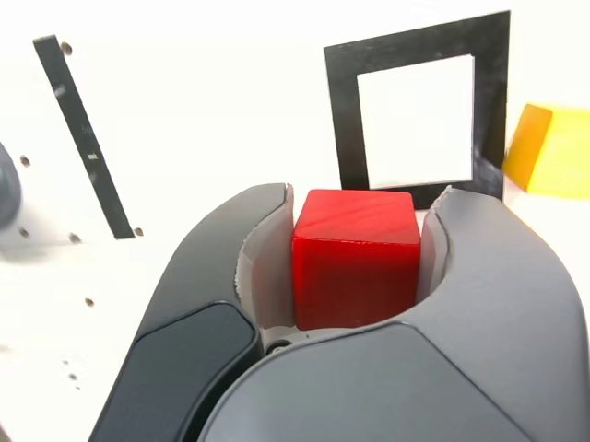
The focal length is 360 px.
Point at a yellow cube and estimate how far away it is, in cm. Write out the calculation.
Position in the image: (553, 152)
Opposite edges: (545, 195), (551, 105)
Size in pixels = sqrt((551 - 545)**2 + (195 - 105)**2) = 90 px
Real size ~ 4.2 cm
Depth = focal length * real size / size in pixels = 360 * 4.2 / 90 = 16.8 cm
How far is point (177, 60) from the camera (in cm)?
22.4
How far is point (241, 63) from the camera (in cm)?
21.7
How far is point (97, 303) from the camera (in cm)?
32.8
